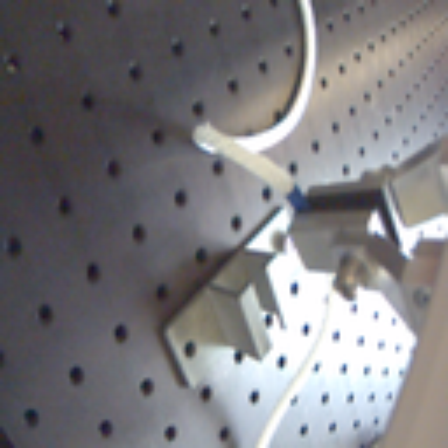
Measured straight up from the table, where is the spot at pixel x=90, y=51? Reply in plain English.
Its height is 0.0 centimetres.
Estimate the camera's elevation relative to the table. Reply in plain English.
The camera is at 15.6 centimetres.
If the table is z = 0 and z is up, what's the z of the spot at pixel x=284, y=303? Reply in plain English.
It's 2.7 centimetres up.
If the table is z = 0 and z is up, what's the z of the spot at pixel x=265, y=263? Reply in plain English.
Its height is 2.5 centimetres.
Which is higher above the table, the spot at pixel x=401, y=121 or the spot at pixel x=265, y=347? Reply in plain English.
It's the spot at pixel x=265, y=347.
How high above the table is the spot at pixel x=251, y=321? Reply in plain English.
It's 2.9 centimetres up.
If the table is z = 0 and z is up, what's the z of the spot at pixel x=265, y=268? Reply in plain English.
It's 2.7 centimetres up.
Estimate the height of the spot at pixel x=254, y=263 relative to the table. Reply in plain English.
It's 1.6 centimetres up.
